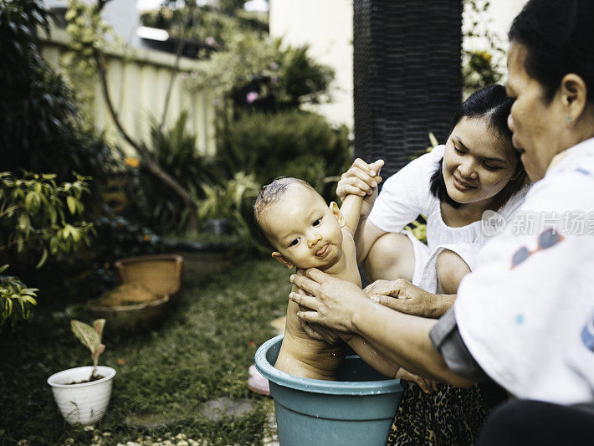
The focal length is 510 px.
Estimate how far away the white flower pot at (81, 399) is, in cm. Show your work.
Opposite edges: (47, 381), (113, 381)
Real span: about 32.2 cm
Span in the image = 113 - 47 = 66 px
Distance from the camera = focal length * real span / span in the image = 510 * 32.2 / 66 = 248.8 cm
